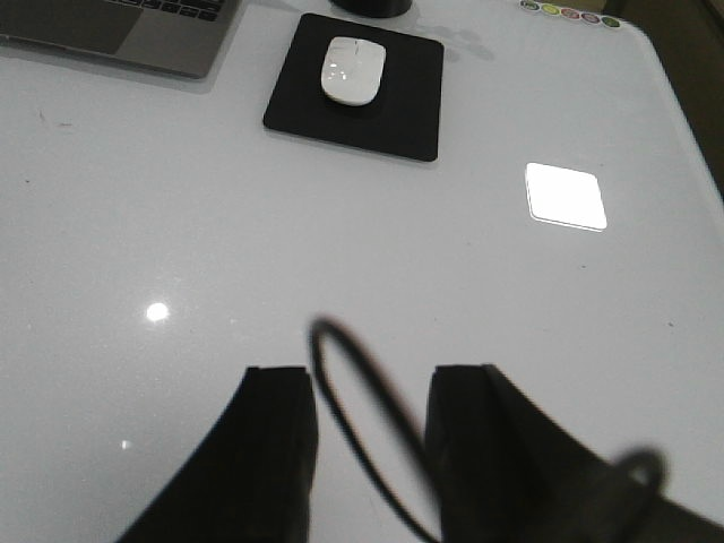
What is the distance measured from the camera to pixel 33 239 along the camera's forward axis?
1.292 ft

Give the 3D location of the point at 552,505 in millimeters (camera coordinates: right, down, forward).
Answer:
(24, 31, 70)

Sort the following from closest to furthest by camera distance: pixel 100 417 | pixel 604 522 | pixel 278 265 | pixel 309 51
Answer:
pixel 604 522 < pixel 100 417 < pixel 278 265 < pixel 309 51

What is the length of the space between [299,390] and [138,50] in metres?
0.521

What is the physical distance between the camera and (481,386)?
101 mm

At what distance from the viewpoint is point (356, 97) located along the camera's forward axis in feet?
1.728

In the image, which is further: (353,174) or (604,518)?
(353,174)

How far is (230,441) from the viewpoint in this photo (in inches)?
3.36

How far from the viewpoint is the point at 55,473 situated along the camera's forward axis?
12.03 inches

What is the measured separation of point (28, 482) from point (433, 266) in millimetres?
295

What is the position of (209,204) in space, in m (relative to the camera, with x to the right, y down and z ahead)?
(-0.117, -0.043, 0.440)

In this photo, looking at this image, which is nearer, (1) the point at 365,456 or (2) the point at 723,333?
(1) the point at 365,456

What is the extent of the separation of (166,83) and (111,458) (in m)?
0.345

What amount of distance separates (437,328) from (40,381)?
0.841 feet

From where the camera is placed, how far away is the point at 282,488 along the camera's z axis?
77mm

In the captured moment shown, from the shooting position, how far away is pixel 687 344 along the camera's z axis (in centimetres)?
43.1

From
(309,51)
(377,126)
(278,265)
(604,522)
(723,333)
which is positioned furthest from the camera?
(309,51)

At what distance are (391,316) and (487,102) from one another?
0.297m

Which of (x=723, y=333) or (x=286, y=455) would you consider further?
(x=723, y=333)

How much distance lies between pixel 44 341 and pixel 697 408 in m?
0.440

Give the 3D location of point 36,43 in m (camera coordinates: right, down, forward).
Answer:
(-0.294, -0.197, 0.514)

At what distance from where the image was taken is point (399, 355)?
1.258 feet

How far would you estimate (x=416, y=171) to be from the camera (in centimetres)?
50.3
